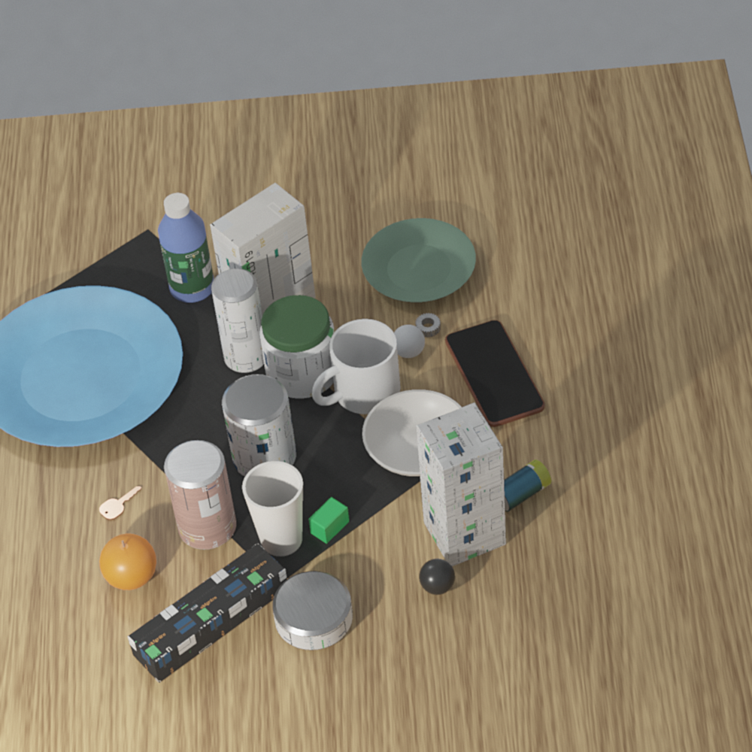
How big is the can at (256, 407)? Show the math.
Physical size ~ 10.0 cm
Edge pixels: (250, 375), (266, 461)
Size in the image = sqrt((266 - 250)**2 + (461 - 375)**2) = 87 px
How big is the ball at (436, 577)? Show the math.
Physical size ~ 3.8 cm
Edge pixels: (436, 559), (436, 594)
Size in the image = 594 - 559 = 35 px
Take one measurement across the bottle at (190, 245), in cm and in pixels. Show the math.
Physical size ~ 5.4 cm
Edge pixels: (162, 251), (207, 243)
Size in the image = sqrt((207 - 162)**2 + (251 - 243)**2) = 46 px
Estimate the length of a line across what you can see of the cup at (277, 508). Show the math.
Physical size ~ 5.8 cm
Edge pixels: (249, 508), (301, 508)
Size in the image = 301 - 249 = 52 px
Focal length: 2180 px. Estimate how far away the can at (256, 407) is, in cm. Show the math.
Distance = focal length * physical size / size in the image = 2180 * 10.0 / 87 = 250.6 cm
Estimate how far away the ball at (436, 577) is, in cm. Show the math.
Distance = focal length * physical size / size in the image = 2180 * 3.8 / 35 = 236.7 cm
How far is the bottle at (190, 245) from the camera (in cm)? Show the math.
Distance = focal length * physical size / size in the image = 2180 * 5.4 / 46 = 255.9 cm
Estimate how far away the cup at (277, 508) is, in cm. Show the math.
Distance = focal length * physical size / size in the image = 2180 * 5.8 / 52 = 243.2 cm
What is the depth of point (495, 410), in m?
2.548
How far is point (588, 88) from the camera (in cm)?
290.1
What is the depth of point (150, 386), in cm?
260.2
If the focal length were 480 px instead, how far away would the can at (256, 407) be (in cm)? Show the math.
Distance = focal length * physical size / size in the image = 480 * 10.0 / 87 = 55.2 cm
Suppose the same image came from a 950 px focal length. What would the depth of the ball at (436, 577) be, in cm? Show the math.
Distance = focal length * physical size / size in the image = 950 * 3.8 / 35 = 103.1 cm
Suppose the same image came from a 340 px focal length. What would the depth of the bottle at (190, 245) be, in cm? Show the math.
Distance = focal length * physical size / size in the image = 340 * 5.4 / 46 = 39.9 cm
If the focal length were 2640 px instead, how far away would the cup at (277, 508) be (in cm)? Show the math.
Distance = focal length * physical size / size in the image = 2640 * 5.8 / 52 = 294.5 cm
